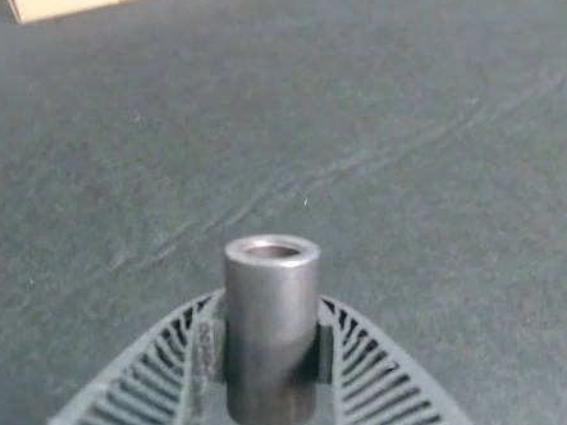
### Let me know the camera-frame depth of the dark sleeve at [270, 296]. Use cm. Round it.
11 centimetres from the camera.

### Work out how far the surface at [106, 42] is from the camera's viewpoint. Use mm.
It's 363 millimetres away.

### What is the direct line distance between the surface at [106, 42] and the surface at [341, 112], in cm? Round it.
Close to 15 centimetres.

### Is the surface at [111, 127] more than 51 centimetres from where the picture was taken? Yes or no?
No

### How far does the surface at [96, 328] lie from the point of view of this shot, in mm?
It's 248 millimetres away.

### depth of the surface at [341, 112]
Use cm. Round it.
That's 34 centimetres.

